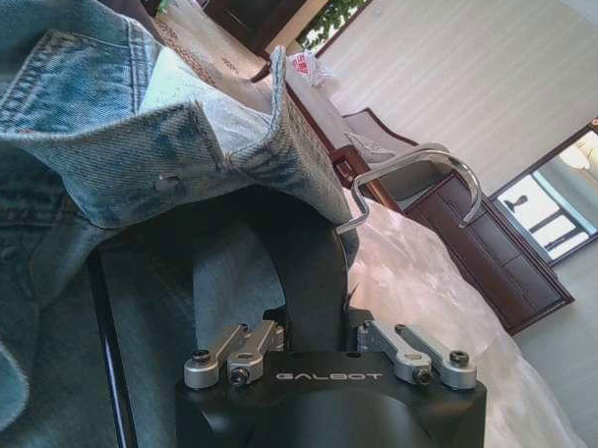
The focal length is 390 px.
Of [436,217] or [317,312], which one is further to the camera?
[436,217]

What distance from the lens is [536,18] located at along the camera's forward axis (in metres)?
3.140

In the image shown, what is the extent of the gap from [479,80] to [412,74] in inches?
24.23

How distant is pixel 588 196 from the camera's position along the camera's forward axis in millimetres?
2759

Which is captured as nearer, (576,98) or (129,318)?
(129,318)

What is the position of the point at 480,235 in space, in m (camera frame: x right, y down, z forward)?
(1.285, 0.081, 2.713)

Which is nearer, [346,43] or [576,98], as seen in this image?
[576,98]

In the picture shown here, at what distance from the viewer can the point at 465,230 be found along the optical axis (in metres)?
2.773

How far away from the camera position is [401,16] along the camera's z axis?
3.797 m

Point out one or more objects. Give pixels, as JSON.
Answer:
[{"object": "hook", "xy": [436, 152]}, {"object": "black hanger", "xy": [312, 267]}]

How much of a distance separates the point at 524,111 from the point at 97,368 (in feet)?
11.865

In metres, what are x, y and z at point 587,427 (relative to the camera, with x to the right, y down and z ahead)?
(1.990, 1.409, 2.615)

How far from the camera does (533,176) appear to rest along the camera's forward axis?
2959mm

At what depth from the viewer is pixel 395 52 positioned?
3786 mm

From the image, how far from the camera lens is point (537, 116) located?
119.72 inches

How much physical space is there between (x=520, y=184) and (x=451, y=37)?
1513 mm

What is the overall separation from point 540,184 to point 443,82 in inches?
49.50

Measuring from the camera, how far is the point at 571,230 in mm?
2793
